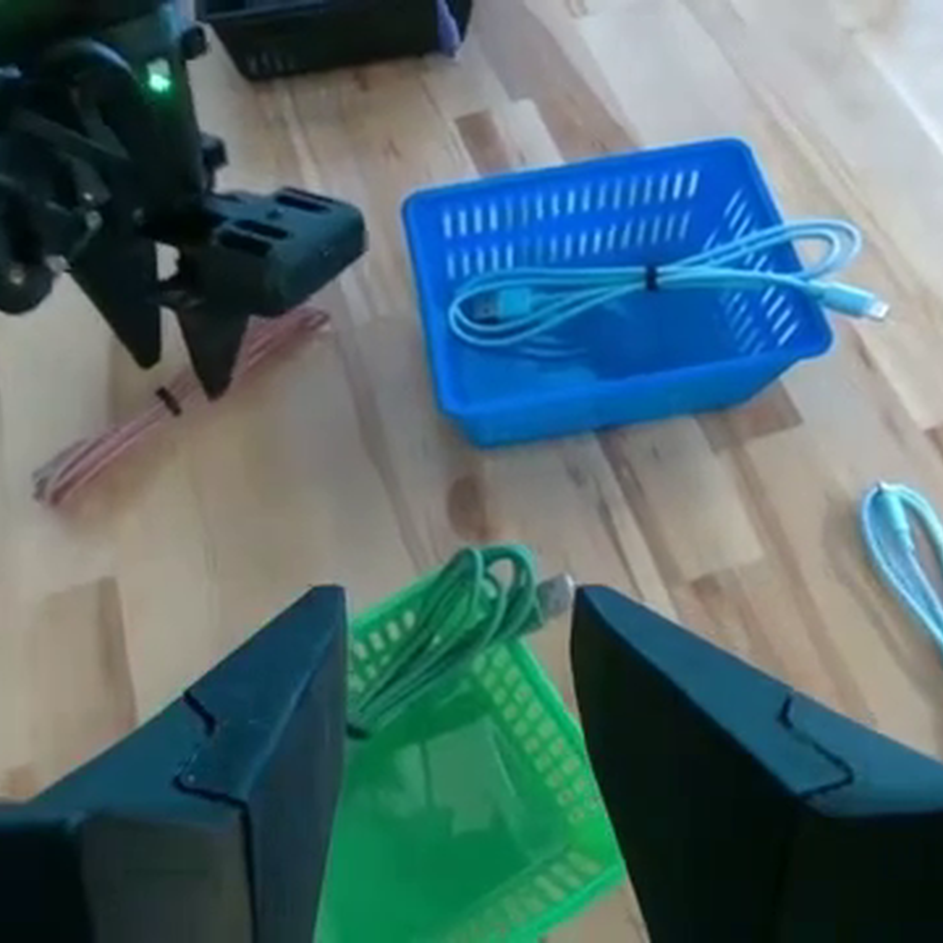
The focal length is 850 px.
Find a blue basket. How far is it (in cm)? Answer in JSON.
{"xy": [679, 375], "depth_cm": 32.7}
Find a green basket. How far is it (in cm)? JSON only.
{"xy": [475, 852], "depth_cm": 31.5}
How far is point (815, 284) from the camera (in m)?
0.33
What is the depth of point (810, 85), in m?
0.46
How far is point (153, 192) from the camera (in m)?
0.30
